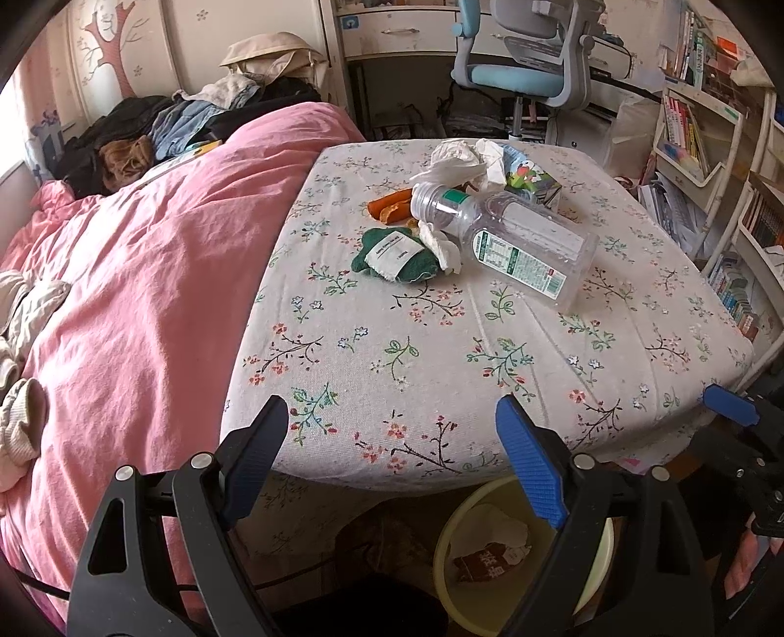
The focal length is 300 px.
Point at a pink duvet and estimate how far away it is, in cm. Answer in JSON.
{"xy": [147, 294], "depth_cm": 20.8}
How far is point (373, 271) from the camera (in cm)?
23.8
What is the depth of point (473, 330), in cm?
20.6
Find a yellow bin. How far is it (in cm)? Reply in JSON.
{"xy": [520, 549], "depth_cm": 36.7}
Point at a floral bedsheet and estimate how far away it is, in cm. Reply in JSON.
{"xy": [417, 353], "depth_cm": 19.7}
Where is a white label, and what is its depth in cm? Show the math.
Pixel: (395, 255)
Opposite edges: (376, 272), (409, 237)
Size in the image = √((409 − 376)² + (272 − 237)²) = 48 px
Actual size ≈ 3.9 cm
Distance = focal length × actual size / size in the image = 300 × 3.9 / 48 = 24.4 cm
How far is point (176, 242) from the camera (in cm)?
24.2
